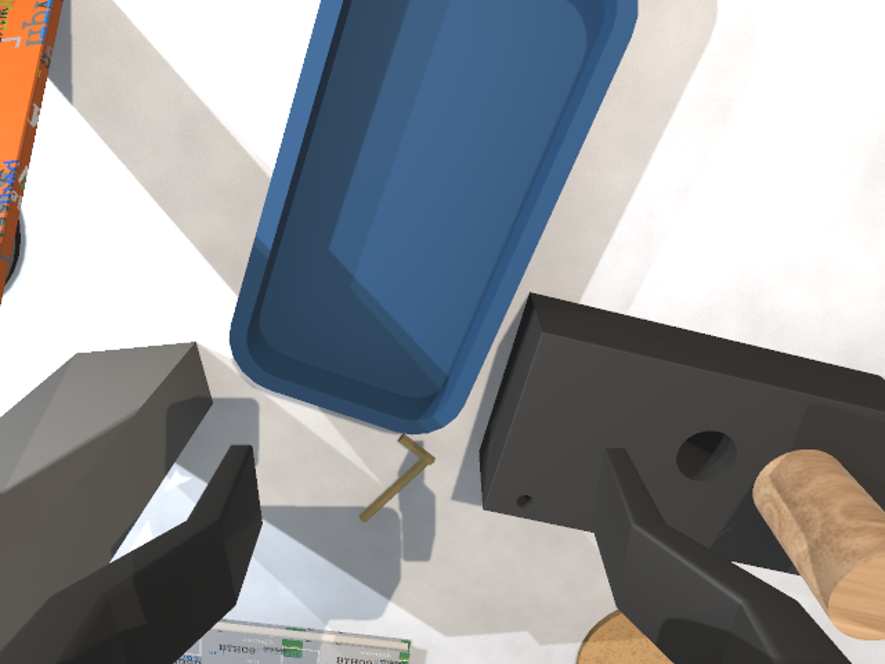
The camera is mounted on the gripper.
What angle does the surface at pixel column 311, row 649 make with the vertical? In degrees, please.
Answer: 88 deg.
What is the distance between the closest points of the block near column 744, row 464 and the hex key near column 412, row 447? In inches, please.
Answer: 0.9 inches.
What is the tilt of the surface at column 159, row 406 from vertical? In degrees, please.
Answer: 0 deg.
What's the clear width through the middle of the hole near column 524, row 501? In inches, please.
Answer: 0.3 inches.
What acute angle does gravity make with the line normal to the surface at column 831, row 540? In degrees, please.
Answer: 90 deg.
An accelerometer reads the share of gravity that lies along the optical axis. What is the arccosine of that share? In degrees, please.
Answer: 24 deg.
